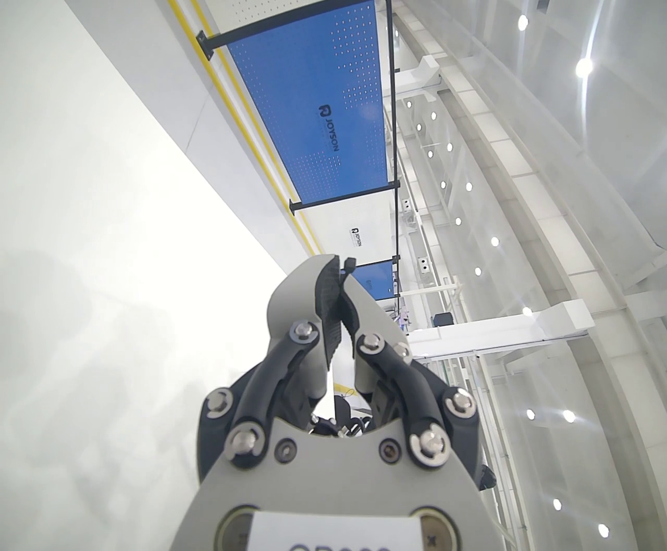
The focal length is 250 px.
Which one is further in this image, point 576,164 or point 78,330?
point 576,164

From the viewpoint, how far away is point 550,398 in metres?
3.803

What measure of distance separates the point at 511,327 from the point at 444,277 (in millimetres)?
2379

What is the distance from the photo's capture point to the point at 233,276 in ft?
1.207

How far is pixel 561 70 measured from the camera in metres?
2.609

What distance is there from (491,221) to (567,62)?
2524 mm

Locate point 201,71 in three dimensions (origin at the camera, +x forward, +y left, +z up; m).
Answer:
(1.427, 0.832, 1.232)

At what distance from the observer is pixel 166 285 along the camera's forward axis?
24.4 centimetres

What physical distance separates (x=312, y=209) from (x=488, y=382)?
479.0 cm

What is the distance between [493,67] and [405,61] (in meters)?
2.188

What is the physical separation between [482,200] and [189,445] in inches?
217.06

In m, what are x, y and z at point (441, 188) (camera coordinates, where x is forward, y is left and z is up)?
(5.934, -2.461, 2.092)

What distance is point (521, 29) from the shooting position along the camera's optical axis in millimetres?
2971

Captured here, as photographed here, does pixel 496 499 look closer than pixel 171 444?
No

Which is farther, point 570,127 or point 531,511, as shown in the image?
point 531,511

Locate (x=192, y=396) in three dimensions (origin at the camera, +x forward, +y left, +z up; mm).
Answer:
(252, 153, -126)

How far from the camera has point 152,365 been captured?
21.5cm

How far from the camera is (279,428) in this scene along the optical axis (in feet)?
0.217

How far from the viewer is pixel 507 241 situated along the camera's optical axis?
4346mm

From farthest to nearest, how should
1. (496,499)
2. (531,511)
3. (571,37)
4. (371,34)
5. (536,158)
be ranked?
1. (496,499)
2. (531,511)
3. (536,158)
4. (571,37)
5. (371,34)

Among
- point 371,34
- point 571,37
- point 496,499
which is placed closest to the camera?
point 371,34

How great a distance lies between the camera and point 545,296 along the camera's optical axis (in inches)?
148.51

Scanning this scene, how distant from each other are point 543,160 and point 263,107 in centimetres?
381.8
